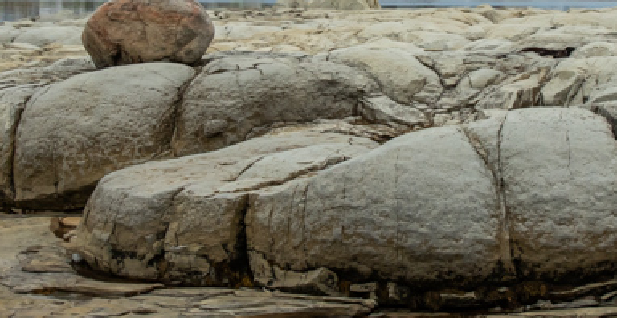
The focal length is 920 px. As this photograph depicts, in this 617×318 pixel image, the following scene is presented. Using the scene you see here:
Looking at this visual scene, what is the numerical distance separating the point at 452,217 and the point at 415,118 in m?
4.14

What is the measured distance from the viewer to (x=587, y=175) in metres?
6.22

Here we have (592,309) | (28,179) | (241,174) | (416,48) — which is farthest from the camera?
(416,48)

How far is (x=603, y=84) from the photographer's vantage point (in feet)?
33.2

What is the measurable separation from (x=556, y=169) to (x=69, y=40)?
1423 cm

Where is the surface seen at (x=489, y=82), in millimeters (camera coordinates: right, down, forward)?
(2185, -920, 10987)

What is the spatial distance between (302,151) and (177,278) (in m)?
1.43

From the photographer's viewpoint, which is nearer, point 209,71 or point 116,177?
point 116,177

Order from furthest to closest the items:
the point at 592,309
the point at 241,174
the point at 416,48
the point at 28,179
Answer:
1. the point at 416,48
2. the point at 28,179
3. the point at 241,174
4. the point at 592,309

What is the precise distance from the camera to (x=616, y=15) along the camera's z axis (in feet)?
75.9

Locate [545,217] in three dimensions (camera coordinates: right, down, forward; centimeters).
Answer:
(159, 39, 615)

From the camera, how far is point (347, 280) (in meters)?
6.49

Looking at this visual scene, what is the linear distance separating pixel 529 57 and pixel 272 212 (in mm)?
6150

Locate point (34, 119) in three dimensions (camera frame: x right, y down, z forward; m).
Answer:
(-2.83, -0.42, 9.79)

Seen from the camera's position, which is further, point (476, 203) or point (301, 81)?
point (301, 81)

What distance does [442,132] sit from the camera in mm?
6692

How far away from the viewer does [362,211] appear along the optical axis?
6349 mm

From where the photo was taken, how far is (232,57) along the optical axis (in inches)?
428

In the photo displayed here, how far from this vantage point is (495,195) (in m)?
6.25

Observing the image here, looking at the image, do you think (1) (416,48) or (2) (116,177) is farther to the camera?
(1) (416,48)

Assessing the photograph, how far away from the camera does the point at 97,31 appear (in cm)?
1093

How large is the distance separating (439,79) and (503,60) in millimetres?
1096

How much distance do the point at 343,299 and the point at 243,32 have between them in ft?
44.0
